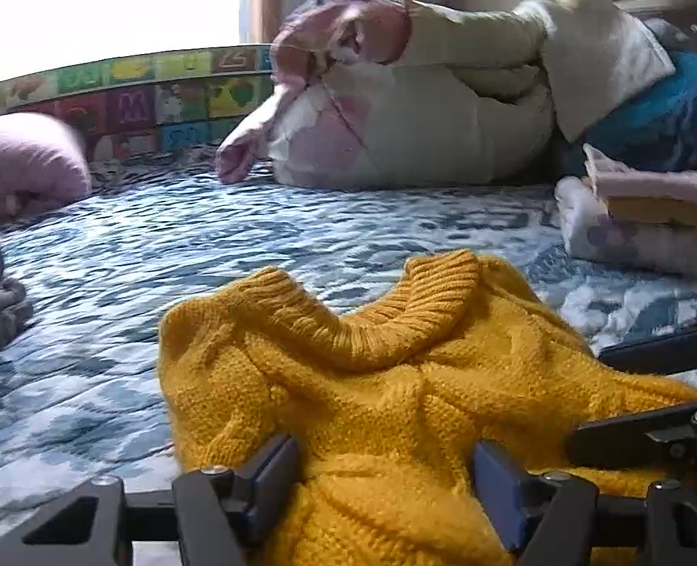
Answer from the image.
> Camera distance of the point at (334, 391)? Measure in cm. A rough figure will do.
17
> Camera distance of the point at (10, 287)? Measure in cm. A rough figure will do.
37
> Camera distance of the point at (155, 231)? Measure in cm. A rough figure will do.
69
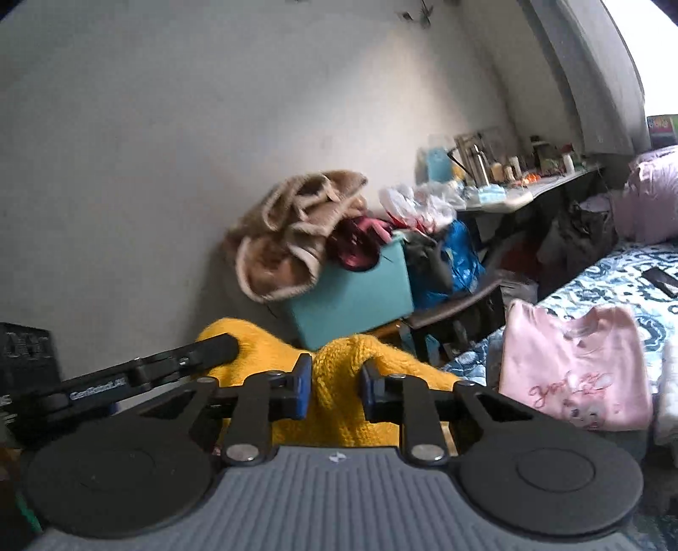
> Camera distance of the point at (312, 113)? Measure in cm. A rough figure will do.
136
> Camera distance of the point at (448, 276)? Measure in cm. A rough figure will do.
105
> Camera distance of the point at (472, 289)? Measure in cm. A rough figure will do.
113
